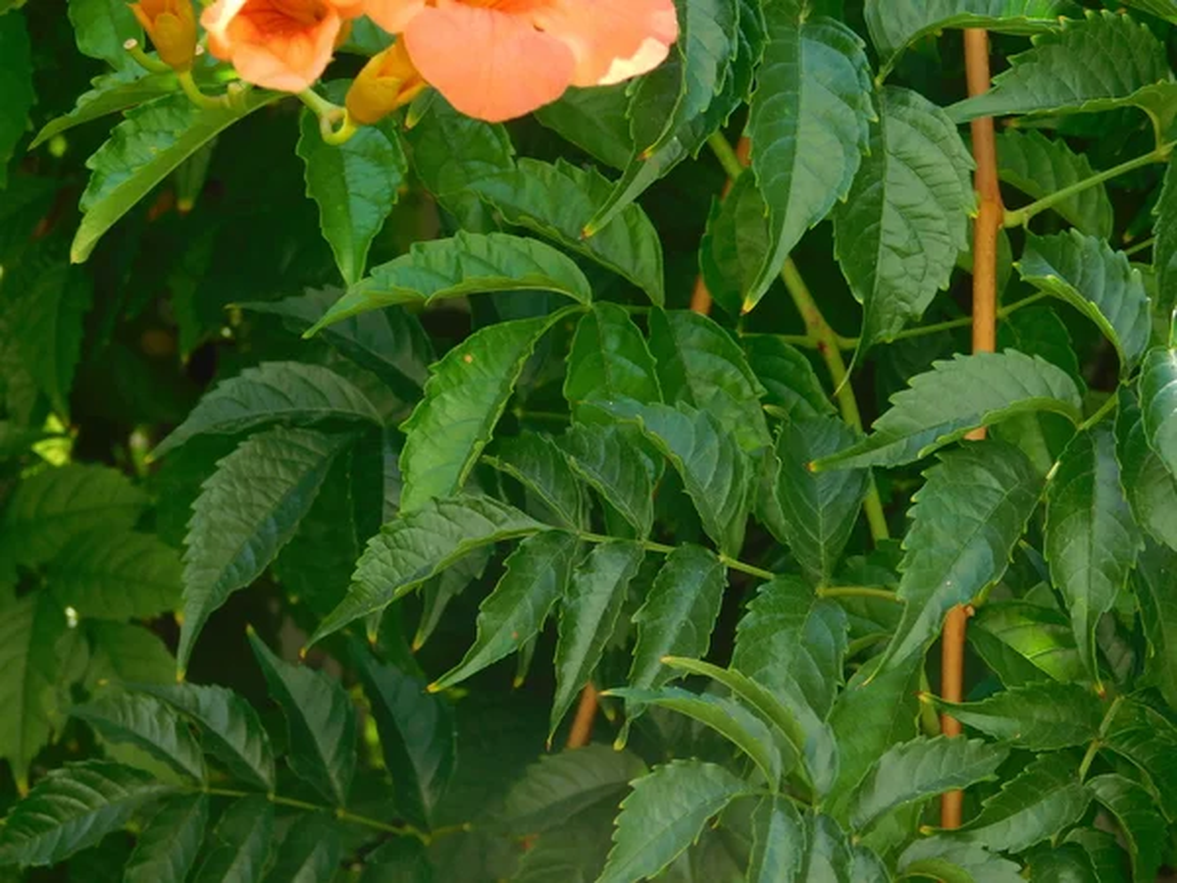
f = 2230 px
1. how far apart the serrated leaf @ [960, 407] and the green leaflet @ [460, 275]
Reply in plain English.
That's roughly 13.0 cm.
2. What's the 3D distance the flower bud @ [383, 85] to the surface at [434, 134]? Reply in plain English.
The distance is about 9.8 cm.
3. Measure how far the surface at [383, 0] and the surface at [873, 177] are from each other. Reply in plain English.
About 15.2 cm.
